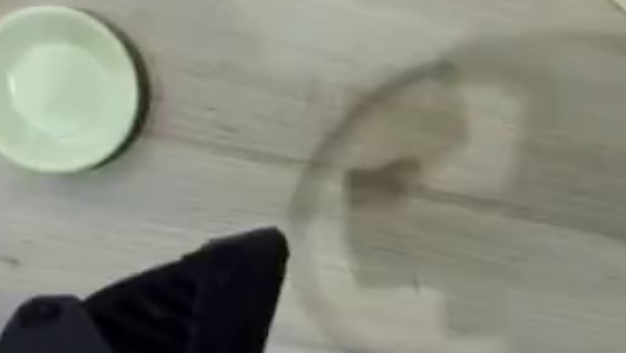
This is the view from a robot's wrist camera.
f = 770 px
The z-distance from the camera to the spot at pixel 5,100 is 40.9 centimetres.
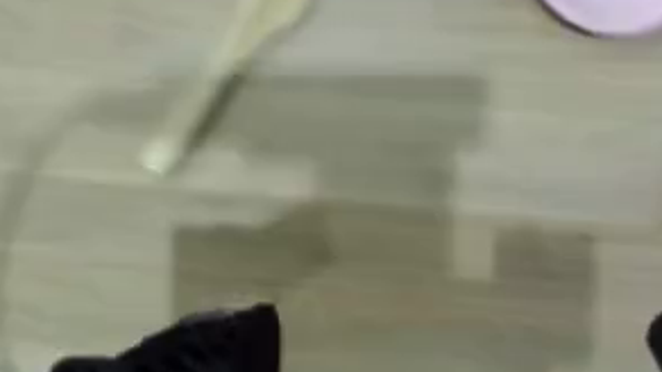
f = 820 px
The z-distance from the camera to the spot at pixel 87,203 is 36.5 centimetres.
